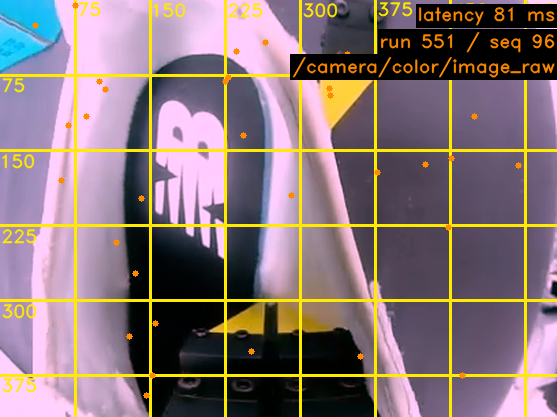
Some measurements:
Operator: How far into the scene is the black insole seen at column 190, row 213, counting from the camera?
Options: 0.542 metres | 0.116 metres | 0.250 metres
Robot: 0.116 metres
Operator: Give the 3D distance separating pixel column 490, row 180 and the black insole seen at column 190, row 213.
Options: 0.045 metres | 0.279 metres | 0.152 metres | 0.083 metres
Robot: 0.152 metres
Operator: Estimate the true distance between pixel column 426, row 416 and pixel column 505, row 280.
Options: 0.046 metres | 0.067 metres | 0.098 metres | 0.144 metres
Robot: 0.098 metres
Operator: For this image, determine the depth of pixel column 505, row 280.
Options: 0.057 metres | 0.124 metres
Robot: 0.124 metres
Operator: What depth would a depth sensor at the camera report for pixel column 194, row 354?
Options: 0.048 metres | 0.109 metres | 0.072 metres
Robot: 0.072 metres
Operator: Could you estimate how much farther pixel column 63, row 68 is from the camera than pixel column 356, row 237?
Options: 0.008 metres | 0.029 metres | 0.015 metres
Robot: 0.029 metres
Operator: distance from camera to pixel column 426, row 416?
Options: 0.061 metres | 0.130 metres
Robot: 0.130 metres
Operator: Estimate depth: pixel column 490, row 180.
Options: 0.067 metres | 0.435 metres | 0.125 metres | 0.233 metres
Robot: 0.125 metres
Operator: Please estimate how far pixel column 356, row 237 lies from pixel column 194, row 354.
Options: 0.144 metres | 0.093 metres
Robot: 0.093 metres
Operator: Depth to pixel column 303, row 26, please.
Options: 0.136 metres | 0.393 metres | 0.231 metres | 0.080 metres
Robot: 0.136 metres
